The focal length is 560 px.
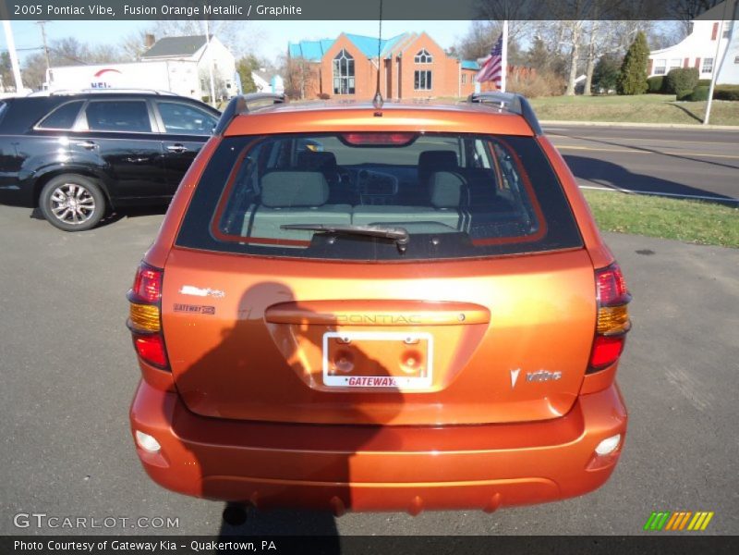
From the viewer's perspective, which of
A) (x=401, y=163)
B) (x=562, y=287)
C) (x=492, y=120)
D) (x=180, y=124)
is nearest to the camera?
(x=562, y=287)

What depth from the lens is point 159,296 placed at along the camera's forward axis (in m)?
1.94

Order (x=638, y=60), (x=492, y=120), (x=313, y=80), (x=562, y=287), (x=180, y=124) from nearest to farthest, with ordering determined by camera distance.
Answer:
(x=562, y=287) < (x=492, y=120) < (x=180, y=124) < (x=638, y=60) < (x=313, y=80)

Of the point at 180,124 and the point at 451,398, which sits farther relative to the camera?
the point at 180,124

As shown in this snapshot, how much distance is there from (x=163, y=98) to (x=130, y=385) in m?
6.03

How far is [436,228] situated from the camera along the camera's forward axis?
2.08m

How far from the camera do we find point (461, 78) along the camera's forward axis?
6412 centimetres

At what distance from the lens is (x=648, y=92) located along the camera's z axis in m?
47.1

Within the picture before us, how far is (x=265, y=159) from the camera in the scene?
8.09ft

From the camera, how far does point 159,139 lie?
320 inches

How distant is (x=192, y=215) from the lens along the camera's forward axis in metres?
2.08

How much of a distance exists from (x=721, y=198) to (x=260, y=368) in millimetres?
10689

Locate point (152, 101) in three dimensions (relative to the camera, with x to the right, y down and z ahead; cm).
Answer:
(-323, -262, 828)

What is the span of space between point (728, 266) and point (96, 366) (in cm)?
608

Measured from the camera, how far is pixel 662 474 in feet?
9.14

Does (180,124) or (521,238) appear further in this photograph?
(180,124)

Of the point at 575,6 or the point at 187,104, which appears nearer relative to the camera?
the point at 187,104

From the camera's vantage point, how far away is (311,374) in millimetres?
1916

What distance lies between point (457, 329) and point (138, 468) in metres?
1.92

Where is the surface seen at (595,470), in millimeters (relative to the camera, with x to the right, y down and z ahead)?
(805, 686, 1981)

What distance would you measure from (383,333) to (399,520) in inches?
44.5

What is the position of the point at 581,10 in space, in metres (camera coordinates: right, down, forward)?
(19.62, -24.66, 51.47)

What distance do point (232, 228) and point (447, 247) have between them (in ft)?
2.63
